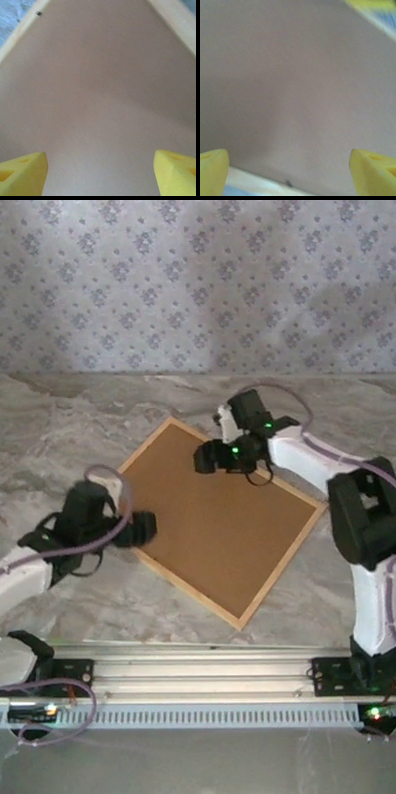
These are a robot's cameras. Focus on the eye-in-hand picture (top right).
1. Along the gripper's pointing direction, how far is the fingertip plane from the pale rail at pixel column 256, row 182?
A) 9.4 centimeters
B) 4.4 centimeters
B
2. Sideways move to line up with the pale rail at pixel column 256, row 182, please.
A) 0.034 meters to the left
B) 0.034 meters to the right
A
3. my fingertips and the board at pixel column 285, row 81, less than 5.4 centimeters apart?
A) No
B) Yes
A
